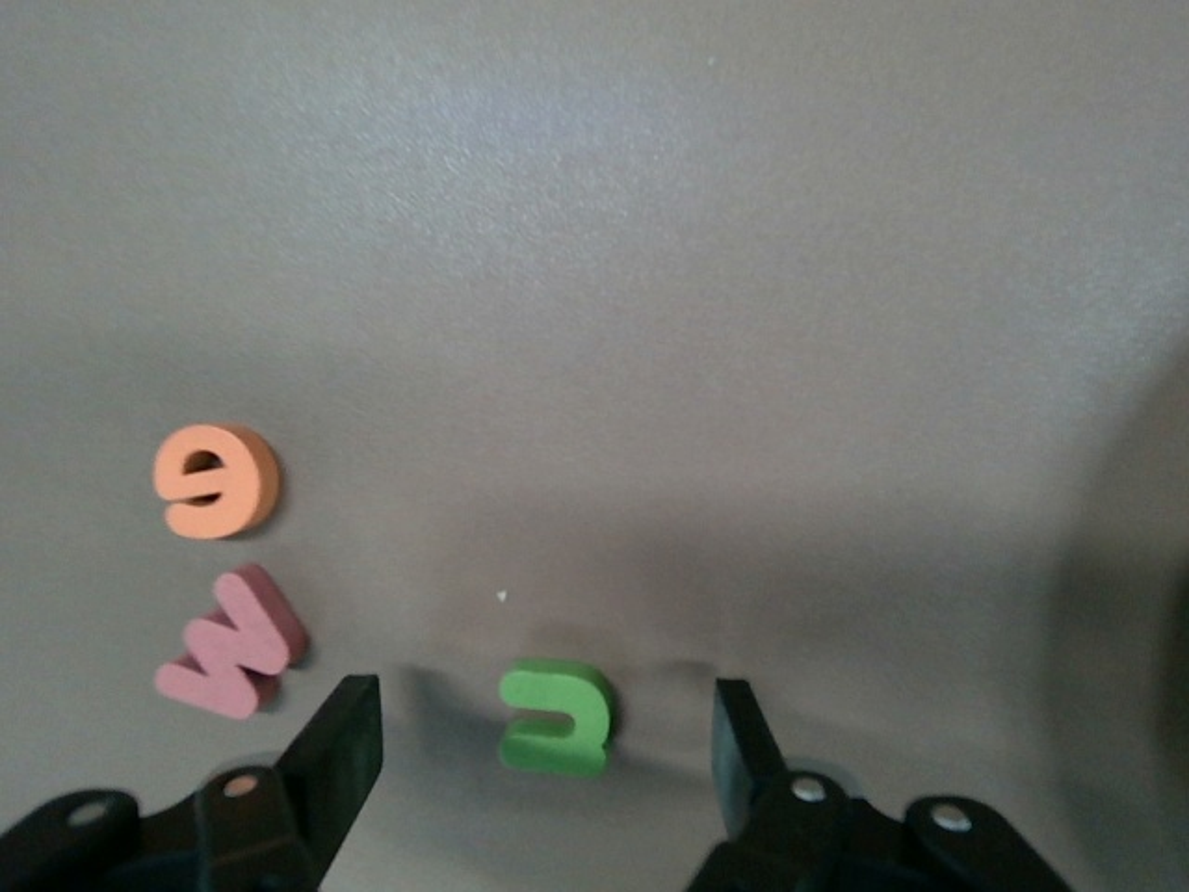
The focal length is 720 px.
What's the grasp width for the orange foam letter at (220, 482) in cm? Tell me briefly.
That'd be about 2.8 cm.
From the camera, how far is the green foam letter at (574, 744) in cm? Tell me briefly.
15.6 cm, roughly.
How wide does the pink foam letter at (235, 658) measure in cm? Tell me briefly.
2.3 cm, roughly.
